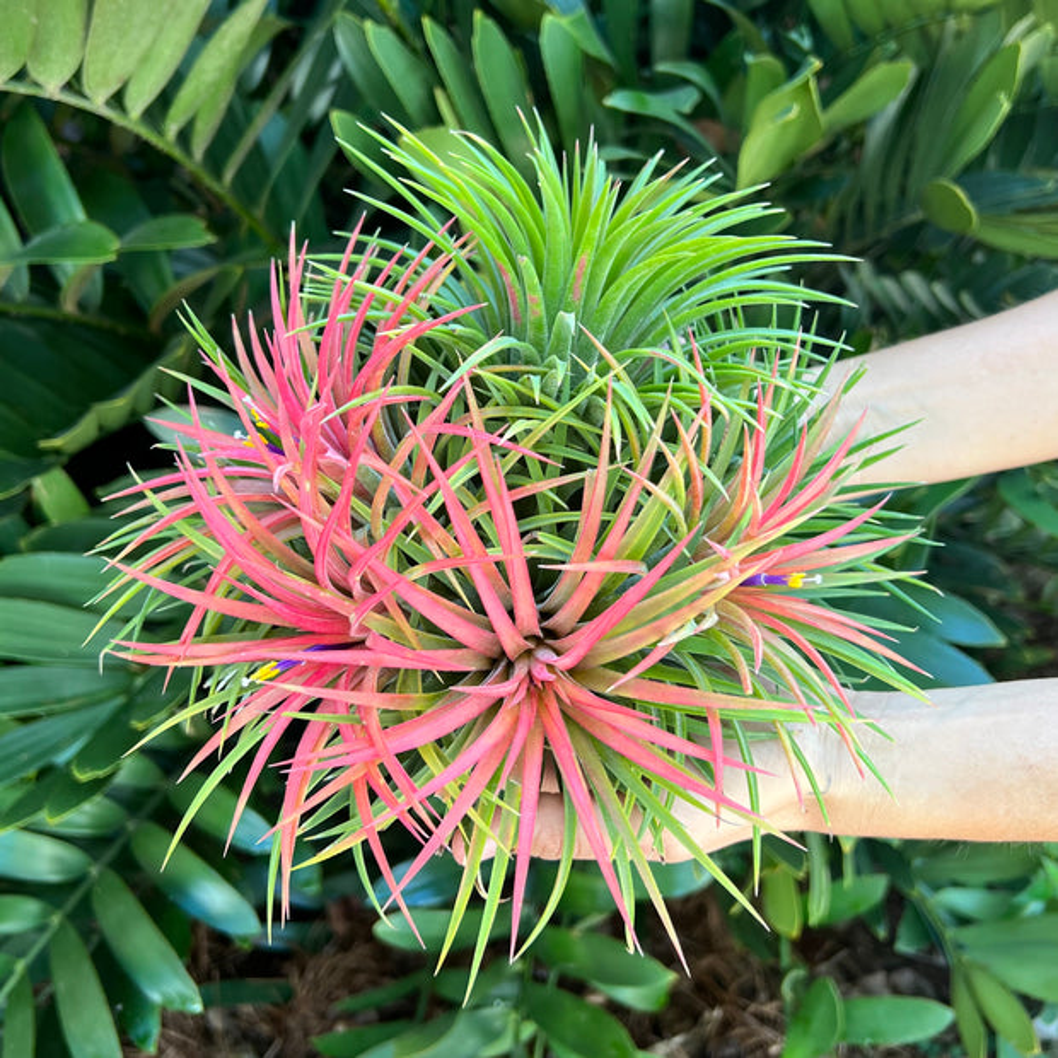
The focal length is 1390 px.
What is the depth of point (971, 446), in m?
0.806
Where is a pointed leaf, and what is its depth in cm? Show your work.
Location: (142, 946)
Opposite edges: (96, 879), (188, 1012)
Apparent span = √((188 − 96)² + (1012 − 879)²) = 162 px
Actual span ≈ 9.8 cm
Distance = focal length × actual span ÷ apparent span = 1390 × 9.8 ÷ 162 = 84.1 cm
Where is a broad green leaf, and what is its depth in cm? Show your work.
Location: (502, 87)
Opposite edges: (480, 11), (524, 168)
Apparent span = √((524 − 480)² + (168 − 11)²) = 163 px
Actual span ≈ 10.0 cm
Distance = focal length × actual span ÷ apparent span = 1390 × 10.0 ÷ 163 = 85.3 cm
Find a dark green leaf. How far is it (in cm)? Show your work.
Location: (606, 966)
Opposite edges: (538, 939), (668, 994)
Apparent span = √((668 − 538)² + (994 − 939)²) = 141 px
Actual span ≈ 9.3 cm
Distance = focal length × actual span ÷ apparent span = 1390 × 9.3 ÷ 141 = 91.7 cm
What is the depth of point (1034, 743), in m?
0.723
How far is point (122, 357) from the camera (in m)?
1.005
